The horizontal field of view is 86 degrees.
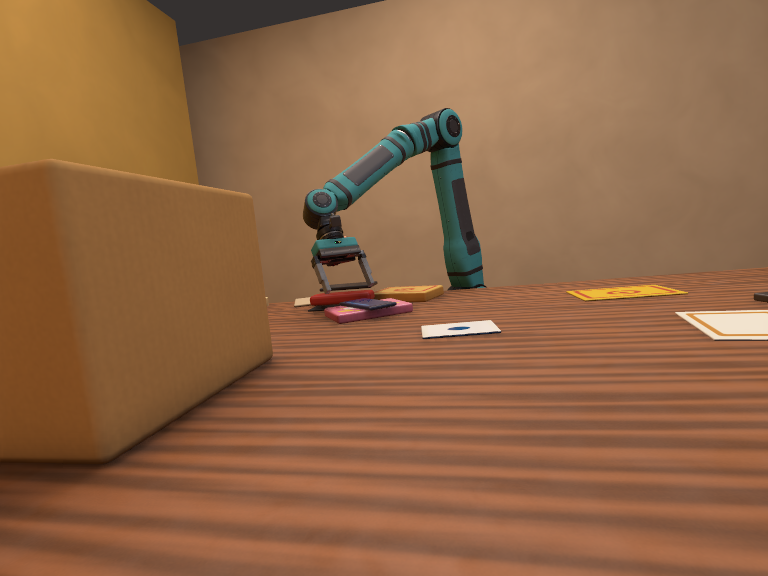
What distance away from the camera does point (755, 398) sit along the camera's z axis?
0.363 m

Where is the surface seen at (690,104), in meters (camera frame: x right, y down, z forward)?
(1.878, -1.124, 2.546)

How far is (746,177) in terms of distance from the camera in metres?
2.538

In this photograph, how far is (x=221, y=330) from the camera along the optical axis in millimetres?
526

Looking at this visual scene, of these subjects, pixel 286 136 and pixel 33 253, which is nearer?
pixel 33 253

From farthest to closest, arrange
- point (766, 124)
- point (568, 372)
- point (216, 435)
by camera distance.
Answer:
point (766, 124) → point (568, 372) → point (216, 435)

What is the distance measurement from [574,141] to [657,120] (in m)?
0.490

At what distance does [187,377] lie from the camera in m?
0.458

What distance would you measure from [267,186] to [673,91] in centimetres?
276.2

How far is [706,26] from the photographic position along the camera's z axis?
8.133ft

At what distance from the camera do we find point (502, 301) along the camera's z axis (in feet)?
3.217

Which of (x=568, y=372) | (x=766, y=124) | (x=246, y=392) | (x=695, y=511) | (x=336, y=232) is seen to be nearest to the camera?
(x=695, y=511)

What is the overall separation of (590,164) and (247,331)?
2.747 meters

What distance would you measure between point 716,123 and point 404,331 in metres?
2.872

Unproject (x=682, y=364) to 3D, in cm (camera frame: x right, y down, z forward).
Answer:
(33.1, 8.5, 46.1)

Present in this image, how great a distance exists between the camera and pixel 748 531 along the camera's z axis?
0.708ft

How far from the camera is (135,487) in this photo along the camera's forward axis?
31.8cm

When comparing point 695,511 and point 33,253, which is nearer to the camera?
point 695,511

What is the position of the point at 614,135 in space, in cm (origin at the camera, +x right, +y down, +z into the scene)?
(146.9, -97.2, 264.8)

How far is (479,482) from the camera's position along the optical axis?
0.922ft

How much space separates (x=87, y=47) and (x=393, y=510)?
2.764 m

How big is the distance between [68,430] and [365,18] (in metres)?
3.186

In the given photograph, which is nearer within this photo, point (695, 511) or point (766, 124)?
point (695, 511)
